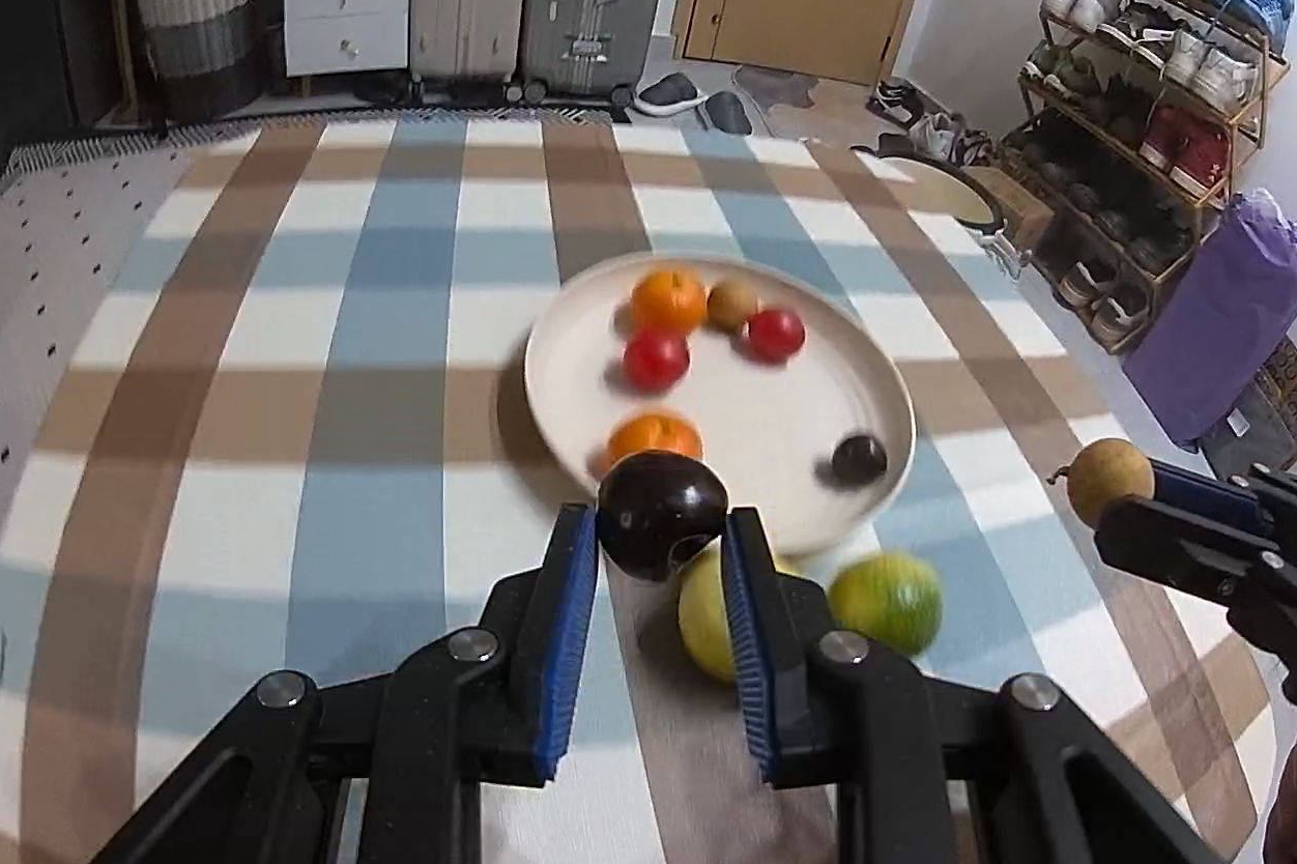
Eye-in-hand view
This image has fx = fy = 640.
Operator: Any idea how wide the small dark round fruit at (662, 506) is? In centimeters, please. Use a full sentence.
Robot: Side to side, the width of the small dark round fruit at (662, 506) is about 2.6 cm.
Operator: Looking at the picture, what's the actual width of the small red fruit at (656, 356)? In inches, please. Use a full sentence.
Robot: The real width of the small red fruit at (656, 356) is roughly 1.3 in.
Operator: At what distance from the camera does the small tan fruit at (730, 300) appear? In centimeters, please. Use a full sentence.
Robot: From the lens, the small tan fruit at (730, 300) is about 36.0 cm away.
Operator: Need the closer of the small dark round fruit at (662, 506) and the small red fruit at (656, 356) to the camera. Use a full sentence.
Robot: Out of the small dark round fruit at (662, 506) and the small red fruit at (656, 356), closest to the camera is the small dark round fruit.
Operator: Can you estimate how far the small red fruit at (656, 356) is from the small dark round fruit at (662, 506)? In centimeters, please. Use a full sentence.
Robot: The direct distance between the small dark round fruit at (662, 506) and the small red fruit at (656, 356) works out to 19.5 cm.
